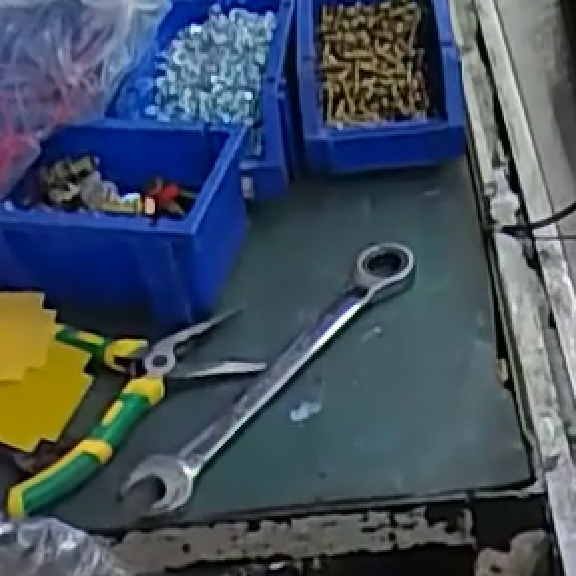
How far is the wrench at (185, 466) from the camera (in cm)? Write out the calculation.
Opposite edges: (131, 512), (411, 247)
Real span across the view ≈ 20.4 cm
Span in pixels = sqrt((411 - 131)^2 + (512 - 247)^2) = 386 px
Focal length ≈ 1120 px
Distance = focal length * real span / span in pixels = 1120 * 20.4 / 386 = 59.2 cm
